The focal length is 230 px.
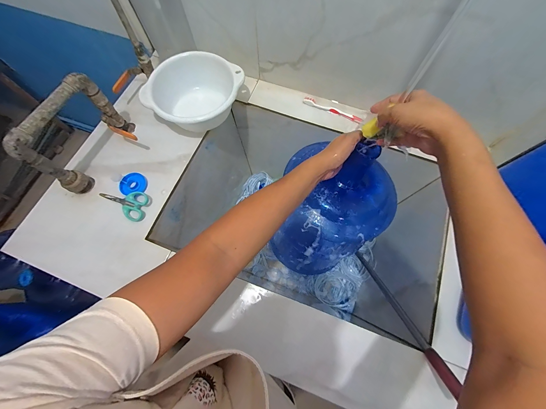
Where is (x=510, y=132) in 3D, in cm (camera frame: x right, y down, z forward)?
(51.4, -15.6, 50.8)

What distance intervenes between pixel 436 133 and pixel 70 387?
391 mm

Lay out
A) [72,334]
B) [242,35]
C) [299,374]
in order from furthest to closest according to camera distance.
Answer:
[242,35] → [299,374] → [72,334]

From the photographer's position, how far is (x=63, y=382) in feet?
0.512

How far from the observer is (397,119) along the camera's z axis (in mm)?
298

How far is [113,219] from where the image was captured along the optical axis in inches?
20.04

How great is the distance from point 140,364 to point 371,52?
61.3cm

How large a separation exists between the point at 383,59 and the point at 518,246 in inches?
17.06

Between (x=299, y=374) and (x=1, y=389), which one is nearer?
(x=1, y=389)

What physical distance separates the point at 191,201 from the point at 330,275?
536mm

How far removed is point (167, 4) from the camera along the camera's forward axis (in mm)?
518

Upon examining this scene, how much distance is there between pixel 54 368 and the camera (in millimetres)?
158

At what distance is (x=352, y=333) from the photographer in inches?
17.07

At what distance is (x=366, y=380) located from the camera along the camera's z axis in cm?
40.8

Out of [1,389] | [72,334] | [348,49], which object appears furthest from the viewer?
[348,49]

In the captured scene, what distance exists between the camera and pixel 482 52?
41.0 centimetres

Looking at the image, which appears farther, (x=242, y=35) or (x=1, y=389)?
(x=242, y=35)

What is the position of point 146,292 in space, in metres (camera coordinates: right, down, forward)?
(-0.122, 0.085, 0.225)

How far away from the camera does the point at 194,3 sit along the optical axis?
52.6cm

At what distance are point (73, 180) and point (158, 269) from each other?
403mm

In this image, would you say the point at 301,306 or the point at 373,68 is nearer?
the point at 301,306

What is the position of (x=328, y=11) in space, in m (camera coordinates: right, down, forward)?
(0.105, -0.367, 0.446)

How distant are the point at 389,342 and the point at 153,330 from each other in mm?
410
